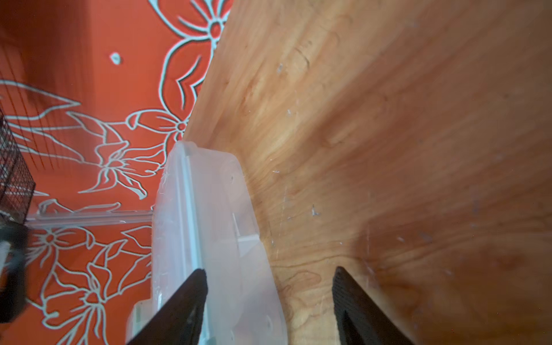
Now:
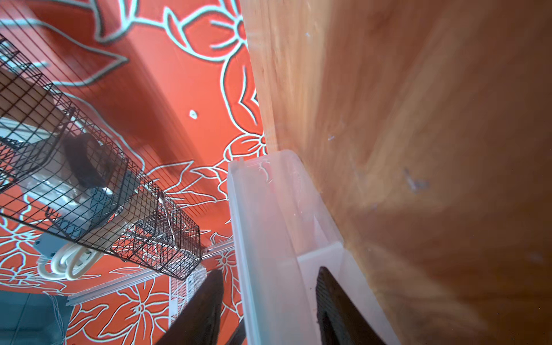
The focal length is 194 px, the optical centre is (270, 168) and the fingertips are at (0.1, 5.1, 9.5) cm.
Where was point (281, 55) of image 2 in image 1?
[259, 97]
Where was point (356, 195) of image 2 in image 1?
[279, 209]
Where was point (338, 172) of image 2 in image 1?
[271, 192]
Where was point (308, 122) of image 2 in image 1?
[260, 152]
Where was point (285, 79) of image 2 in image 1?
[252, 112]
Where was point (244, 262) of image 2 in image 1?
[192, 232]
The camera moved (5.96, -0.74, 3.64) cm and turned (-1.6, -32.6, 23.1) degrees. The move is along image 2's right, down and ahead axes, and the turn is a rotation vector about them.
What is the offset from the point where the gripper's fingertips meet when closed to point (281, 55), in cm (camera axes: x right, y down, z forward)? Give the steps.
Match in image 1: (259, 97)
Lens distortion: small
Without the rotation = (259, 97) rotated by (1.6, 32.6, -23.1) degrees = (342, 71)
Shift in x = 342 - 281 = 61 px
Pixels from centre = 342 - 270 = 72 px
Depth = (focal length × move right - pixels from centre × move ahead) / shift = (194 × 5.96 - 72 × 3.64) / 61 = (1156.24 - 262.08) / 61 = 894.16 / 61 = 14.7 cm
Right of the camera ≈ 0.9 cm
Down from the camera ≈ -8.0 cm
Offset = (right, down, depth) - fingertips = (0.9, -8.0, 14.7) - (0.1, 5.1, 9.5) = (0.8, -13.1, 5.2) cm
Would the fingertips close on that exact spot? no
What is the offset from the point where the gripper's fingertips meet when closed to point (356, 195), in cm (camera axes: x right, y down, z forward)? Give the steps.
Match in image 1: (279, 209)
Lens distortion: small
Without the rotation = (279, 209) rotated by (1.6, 32.6, -23.1) degrees = (423, 178)
Shift in x = 423 - 356 = 67 px
Pixels from centre = 423 - 270 = 153 px
Depth = (focal length × move right - pixels from centre × move ahead) / shift = (194 × 5.96 - 153 × 3.64) / 67 = (1156.24 - 556.92) / 67 = 599.32 / 67 = 8.9 cm
Right of the camera = (x - centre x) × depth / focal length = (356 - 270) × 8.9 / 194 = 3.9 cm
Down from the camera = (y - centre y) × depth / focal length = (195 - 168) × 8.9 / 194 = 1.2 cm
Offset = (right, down, depth) - fingertips = (3.9, 1.2, 8.9) - (0.1, 5.1, 9.5) = (3.8, -3.9, -0.6) cm
Would the fingertips close on that exact spot? no
